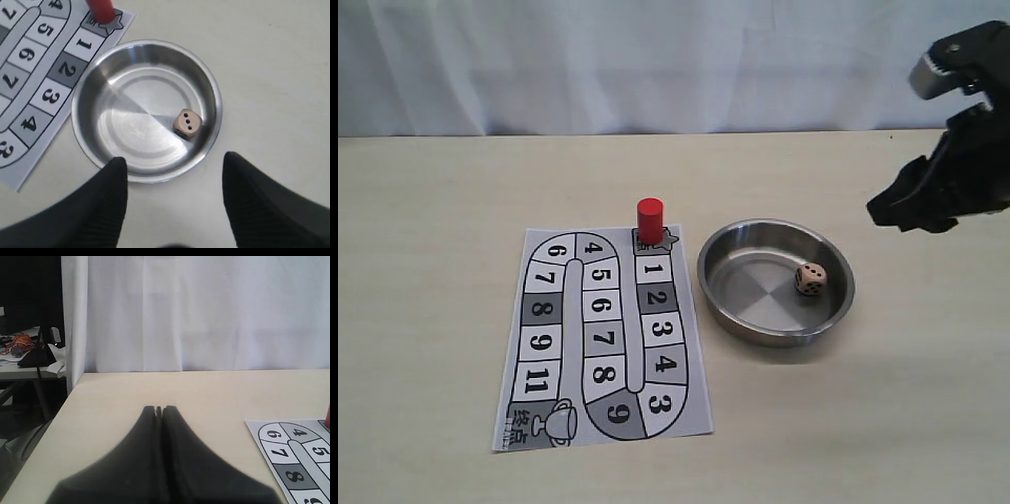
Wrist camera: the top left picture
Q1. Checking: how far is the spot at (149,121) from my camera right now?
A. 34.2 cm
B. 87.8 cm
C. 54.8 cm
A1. A

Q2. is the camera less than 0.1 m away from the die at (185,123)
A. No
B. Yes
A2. A

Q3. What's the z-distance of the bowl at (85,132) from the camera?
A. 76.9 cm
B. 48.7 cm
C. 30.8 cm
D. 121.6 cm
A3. C

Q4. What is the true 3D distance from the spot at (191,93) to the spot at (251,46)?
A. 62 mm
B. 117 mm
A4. B

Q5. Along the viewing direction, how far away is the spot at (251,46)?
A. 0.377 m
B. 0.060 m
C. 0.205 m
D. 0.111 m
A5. A

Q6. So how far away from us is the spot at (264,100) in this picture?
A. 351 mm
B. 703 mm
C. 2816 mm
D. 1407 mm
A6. A

